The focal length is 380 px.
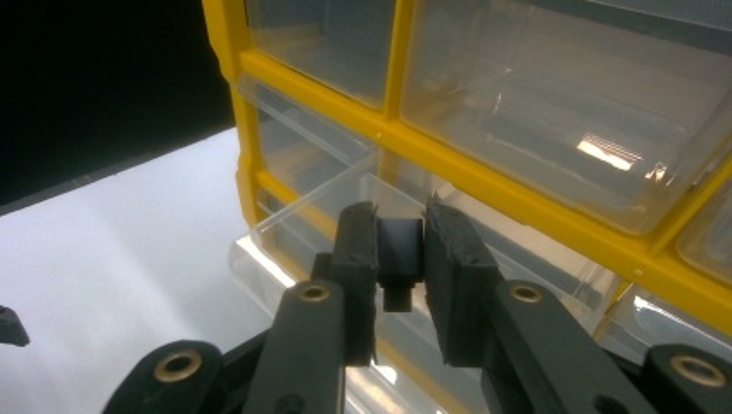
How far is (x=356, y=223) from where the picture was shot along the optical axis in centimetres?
9.4

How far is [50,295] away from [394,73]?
14.67 inches

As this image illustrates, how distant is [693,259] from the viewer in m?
0.125

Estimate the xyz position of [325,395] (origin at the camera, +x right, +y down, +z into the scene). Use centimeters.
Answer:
(-0.5, 2.4, 4.8)

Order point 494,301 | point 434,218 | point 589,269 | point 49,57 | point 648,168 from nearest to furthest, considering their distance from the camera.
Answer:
point 494,301 < point 434,218 < point 648,168 < point 589,269 < point 49,57

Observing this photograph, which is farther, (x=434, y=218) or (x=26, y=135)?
(x=26, y=135)

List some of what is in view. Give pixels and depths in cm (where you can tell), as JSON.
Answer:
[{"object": "open clear drawer", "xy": [330, 202]}, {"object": "small black block", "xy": [397, 250], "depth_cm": 9.8}]

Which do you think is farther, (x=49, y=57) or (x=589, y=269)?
(x=49, y=57)

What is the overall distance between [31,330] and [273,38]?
320 millimetres

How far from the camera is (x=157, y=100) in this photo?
478 mm

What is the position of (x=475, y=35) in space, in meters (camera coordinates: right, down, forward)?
(0.044, -0.068, 0.149)

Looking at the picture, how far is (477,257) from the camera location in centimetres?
7.6

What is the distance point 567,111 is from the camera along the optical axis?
5.44 inches

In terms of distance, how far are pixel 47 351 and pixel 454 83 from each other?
37.1 centimetres

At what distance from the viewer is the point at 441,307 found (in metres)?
0.082

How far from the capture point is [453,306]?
76mm

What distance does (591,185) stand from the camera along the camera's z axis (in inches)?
5.52

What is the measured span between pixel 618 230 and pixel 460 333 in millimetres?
98
